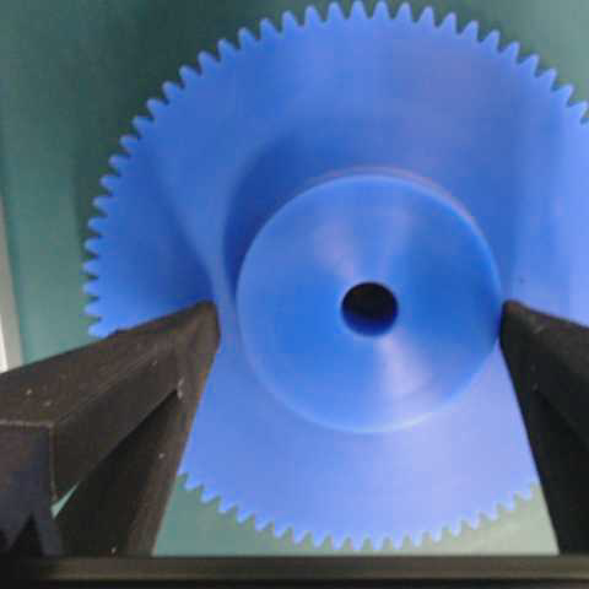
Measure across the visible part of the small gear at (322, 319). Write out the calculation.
True size: about 11.5 cm
Edges: (204, 497), (503, 50)
Size in pixels = sqrt((503 - 204)^2 + (497 - 50)^2) = 538 px
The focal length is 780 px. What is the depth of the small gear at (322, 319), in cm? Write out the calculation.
Depth = focal length * true size / size in pixels = 780 * 11.5 / 538 = 16.7 cm
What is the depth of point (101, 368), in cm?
11.9
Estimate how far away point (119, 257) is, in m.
0.159
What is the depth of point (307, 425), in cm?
16.9
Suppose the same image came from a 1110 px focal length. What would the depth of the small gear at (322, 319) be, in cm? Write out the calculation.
Depth = focal length * true size / size in pixels = 1110 * 11.5 / 538 = 23.7 cm
